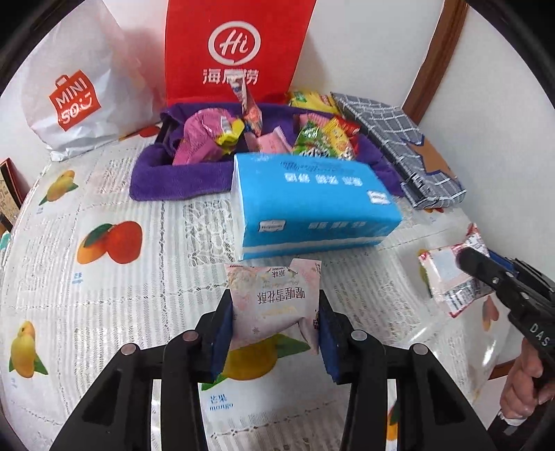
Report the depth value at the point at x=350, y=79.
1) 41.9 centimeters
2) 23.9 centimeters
1) 41.9 centimeters
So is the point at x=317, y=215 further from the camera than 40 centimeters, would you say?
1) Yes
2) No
2) No
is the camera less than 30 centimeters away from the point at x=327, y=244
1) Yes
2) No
1) Yes
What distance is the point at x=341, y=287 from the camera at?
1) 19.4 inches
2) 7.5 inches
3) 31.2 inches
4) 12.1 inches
2) 7.5 inches
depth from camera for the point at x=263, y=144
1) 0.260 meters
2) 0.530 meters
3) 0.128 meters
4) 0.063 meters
1) 0.260 meters
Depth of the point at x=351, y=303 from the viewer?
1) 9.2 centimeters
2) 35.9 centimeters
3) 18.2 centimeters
3) 18.2 centimeters
